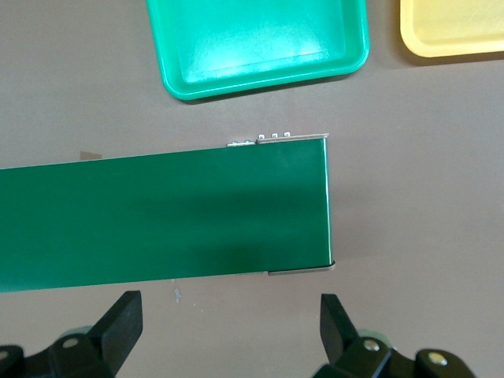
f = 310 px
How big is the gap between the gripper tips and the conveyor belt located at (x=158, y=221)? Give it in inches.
8.3
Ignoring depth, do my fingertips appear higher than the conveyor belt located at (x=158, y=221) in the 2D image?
no
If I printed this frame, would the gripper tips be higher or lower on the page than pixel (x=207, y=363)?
higher
